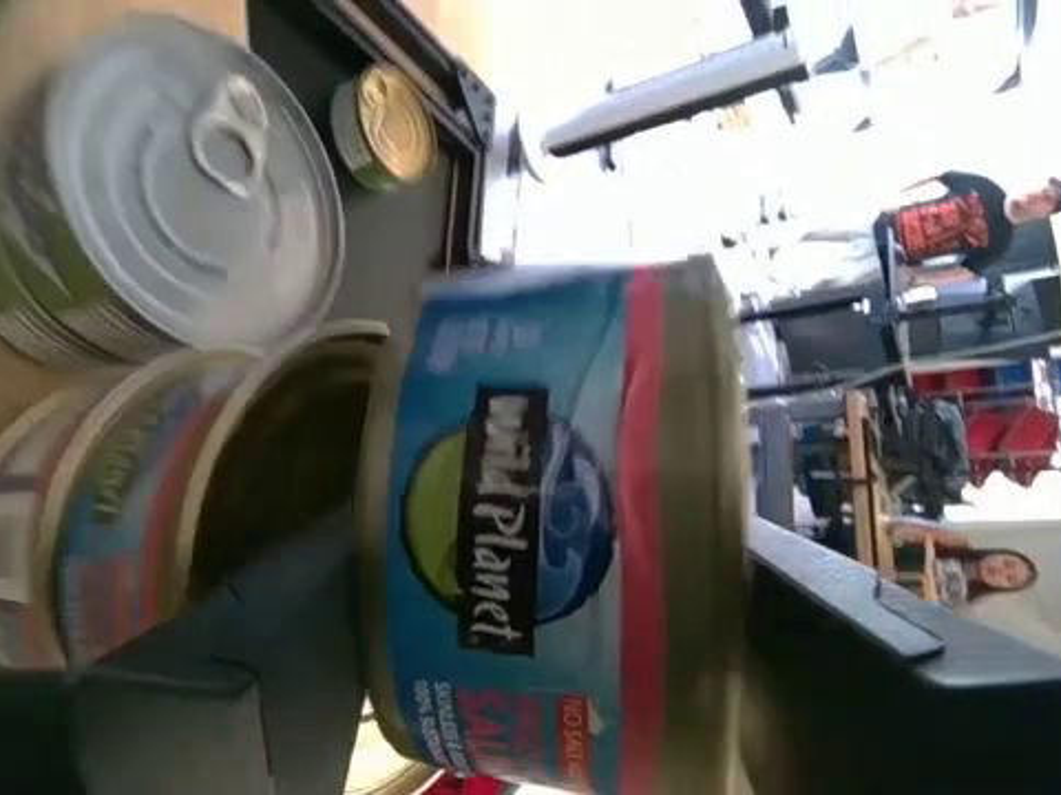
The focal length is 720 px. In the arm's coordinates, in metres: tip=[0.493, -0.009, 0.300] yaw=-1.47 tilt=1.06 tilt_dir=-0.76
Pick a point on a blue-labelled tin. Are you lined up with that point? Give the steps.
Blue-labelled tin: at (547, 520)
Going straight down, the gripper lands at: (60, 545)
Error right in the image ≈ -0.026 m (as if seen from straight overhead; perspective puts the point's pixel right of the landing spot)
Error up in the image ≈ -0.002 m
Image right, in the arm's axes = (cos(yaw), sin(yaw)) = (cos(-1.47), sin(-1.47)) = (0.101, -0.995)
Image up, in the arm's axes = (-sin(yaw), cos(yaw)) = (0.995, 0.101)
Move = error right × image right + error up × image up = -0.026 × (0.101, -0.995) + (-0.002) × (0.995, 0.101) = (-0.005, 0.026) m
Goal = tip + move = (0.493, -0.009) + (-0.005, 0.026) = (0.488, 0.017) m
Distance to move = √((-0.005)² + 0.026²) = 0.026 m
Lined up (within 0.02 m)? 0.026 ≥ 0.02, so no
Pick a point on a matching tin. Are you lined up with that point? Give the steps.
Matching tin: at (85, 542)
Going straight down, the gripper lands at: (60, 545)
Error right in the image ≈ -0.037 m (as if seen from straight overhead; perspective puts the point's pixel right of the landing spot)
Error up in the image ≈ -0.003 m
Image right, in the arm's axes = (cos(yaw), sin(yaw)) = (cos(-1.47), sin(-1.47)) = (0.101, -0.995)
Image up, in the arm's axes = (-sin(yaw), cos(yaw)) = (0.995, 0.101)
Move = error right × image right + error up × image up = -0.037 × (0.101, -0.995) + (-0.003) × (0.995, 0.101) = (-0.007, 0.037) m
Goal = tip + move = (0.493, -0.009) + (-0.007, 0.037) = (0.486, 0.028) m
Distance to move = √((-0.007)² + 0.037²) = 0.038 m
Lined up (within 0.02 m)? 0.038 ≥ 0.02, so no
